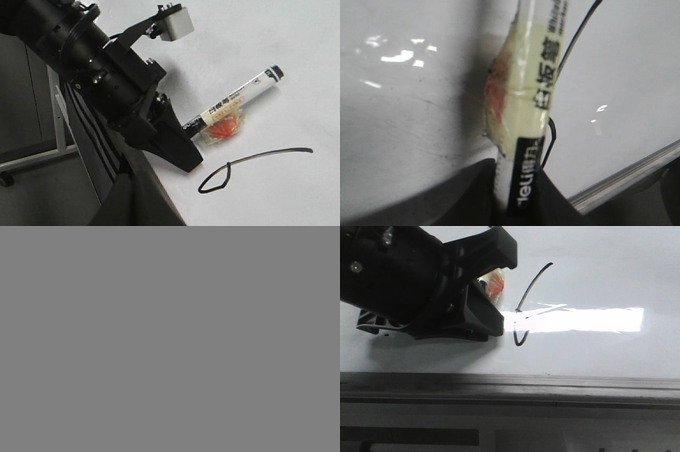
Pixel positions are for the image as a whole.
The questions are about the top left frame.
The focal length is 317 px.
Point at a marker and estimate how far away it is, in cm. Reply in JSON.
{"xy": [236, 101], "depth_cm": 30.3}
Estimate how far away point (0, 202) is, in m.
1.532
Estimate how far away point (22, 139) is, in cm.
156.5
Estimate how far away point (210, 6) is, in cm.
38.0
